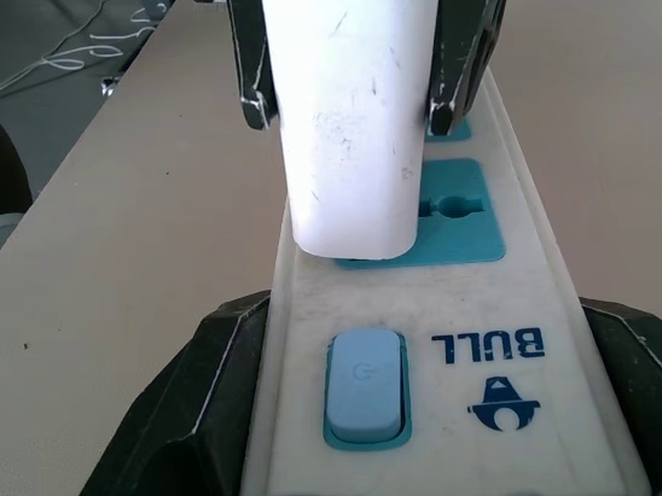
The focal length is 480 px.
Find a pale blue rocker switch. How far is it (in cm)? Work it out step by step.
Position in the image: (364, 384)
Edges: (364, 328), (364, 443)
Span in pixels = 443 - 328 = 115 px
Actual span: about 1.8 cm
Distance from the camera = focal length * actual span / span in pixels = 480 * 1.8 / 115 = 7.5 cm
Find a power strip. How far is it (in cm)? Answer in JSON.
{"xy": [416, 334], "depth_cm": 8.3}
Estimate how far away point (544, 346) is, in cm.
8.0
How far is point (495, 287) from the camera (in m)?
0.09
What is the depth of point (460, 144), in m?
0.12
